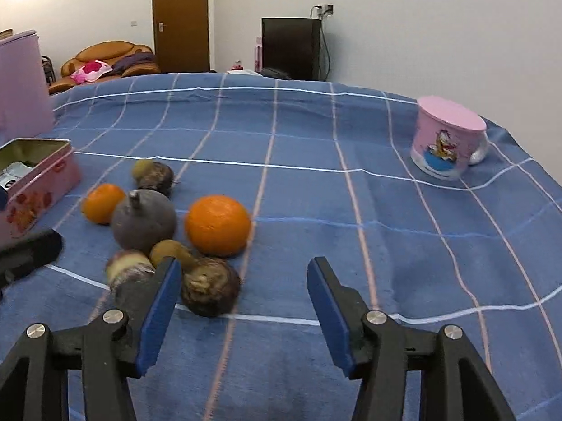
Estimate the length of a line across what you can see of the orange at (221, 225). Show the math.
Physical span ≈ 4.5 cm
Edge pixels: (185, 225), (250, 225)
Span in pixels = 250 − 185 = 65 px
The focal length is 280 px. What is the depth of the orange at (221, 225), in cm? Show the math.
Depth = focal length × physical span ÷ span in pixels = 280 × 4.5 ÷ 65 = 19.4 cm
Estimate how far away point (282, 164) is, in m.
0.306
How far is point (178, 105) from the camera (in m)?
0.430
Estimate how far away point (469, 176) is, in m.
0.277
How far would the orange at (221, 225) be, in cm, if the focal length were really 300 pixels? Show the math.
Depth = focal length × physical span ÷ span in pixels = 300 × 4.5 ÷ 65 = 20.8 cm
